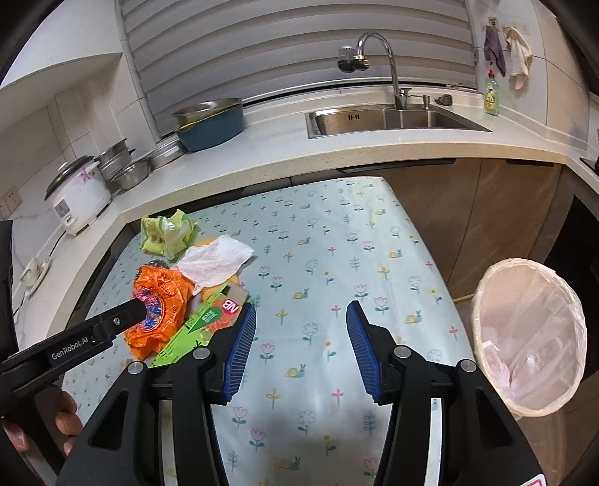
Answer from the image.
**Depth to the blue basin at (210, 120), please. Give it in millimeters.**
The camera is 642 mm from the blue basin at (210, 120).

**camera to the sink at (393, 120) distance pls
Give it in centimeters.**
The depth is 77.8 cm.

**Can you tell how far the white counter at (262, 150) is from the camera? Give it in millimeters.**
Estimated at 540 mm.

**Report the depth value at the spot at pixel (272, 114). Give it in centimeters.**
Maybe 85.7 cm.

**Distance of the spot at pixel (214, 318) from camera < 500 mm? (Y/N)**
Y

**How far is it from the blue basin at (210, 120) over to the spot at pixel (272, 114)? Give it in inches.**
About 12.4 in apart.

